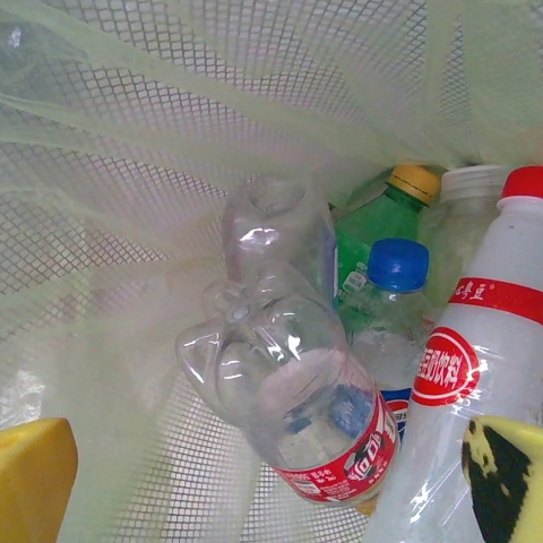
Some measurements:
- Towing the white bottle near (485, 356) and the green bottle near (390, 215) away from the lens together, is the green bottle near (390, 215) the trailing one?
= no
- Is the white bottle near (485, 356) closer to the image's right edge than to its left edge?
= yes
- Of the white bottle near (485, 356) or the green bottle near (390, 215), which would a left-moving sweep hit last?
= the green bottle
- If an editor dragged the two together until they overlapped, respecting occlusion by depth, which of the white bottle near (485, 356) or the green bottle near (390, 215) would get covered?
= the green bottle
- If you pull the bin near (83, 132) toward the centre of the photo, on which side of it are you, left or right?
= right
- Which side edge of the image, right or left, would the green bottle near (390, 215) reach if pushed sideways along the longest route out?
= left
